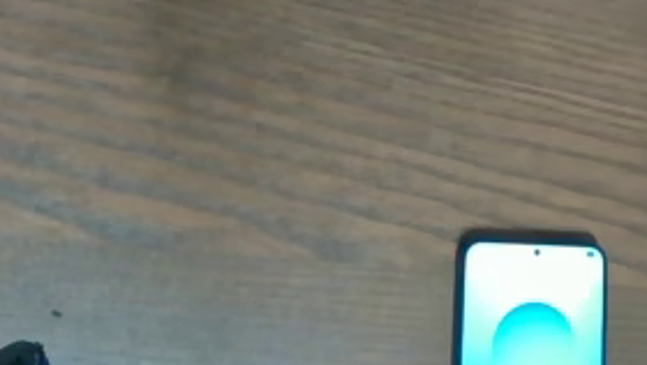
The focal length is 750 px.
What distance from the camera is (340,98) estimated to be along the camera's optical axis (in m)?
0.340

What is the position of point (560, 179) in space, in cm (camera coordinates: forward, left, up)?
(36.3, -11.8, 0.2)

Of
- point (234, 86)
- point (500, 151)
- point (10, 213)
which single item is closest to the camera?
point (10, 213)

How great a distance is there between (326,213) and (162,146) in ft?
0.247

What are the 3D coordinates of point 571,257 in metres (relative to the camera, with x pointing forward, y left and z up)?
(0.352, -0.120, -0.036)

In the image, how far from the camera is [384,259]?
340mm

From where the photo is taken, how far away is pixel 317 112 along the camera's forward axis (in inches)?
13.28

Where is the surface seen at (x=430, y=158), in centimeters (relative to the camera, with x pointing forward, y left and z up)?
(34.8, -5.1, 1.2)

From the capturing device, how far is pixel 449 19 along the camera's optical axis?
35.4 cm

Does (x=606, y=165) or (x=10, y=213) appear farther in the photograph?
(x=606, y=165)

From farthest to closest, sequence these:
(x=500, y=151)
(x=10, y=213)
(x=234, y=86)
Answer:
(x=500, y=151)
(x=234, y=86)
(x=10, y=213)

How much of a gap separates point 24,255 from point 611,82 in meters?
0.283

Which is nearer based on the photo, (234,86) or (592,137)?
(234,86)

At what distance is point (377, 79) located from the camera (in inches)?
13.55

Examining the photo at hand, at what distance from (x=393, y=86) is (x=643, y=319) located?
0.569ft

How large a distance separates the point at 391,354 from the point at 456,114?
0.374 ft

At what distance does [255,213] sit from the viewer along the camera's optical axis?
1.078 ft

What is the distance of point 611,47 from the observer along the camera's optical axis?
1.227 ft

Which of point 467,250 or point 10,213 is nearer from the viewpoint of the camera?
point 10,213

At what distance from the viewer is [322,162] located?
33.6 cm

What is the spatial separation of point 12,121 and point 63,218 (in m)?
0.043

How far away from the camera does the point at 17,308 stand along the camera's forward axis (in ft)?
1.005

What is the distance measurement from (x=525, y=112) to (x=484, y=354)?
11.7 centimetres
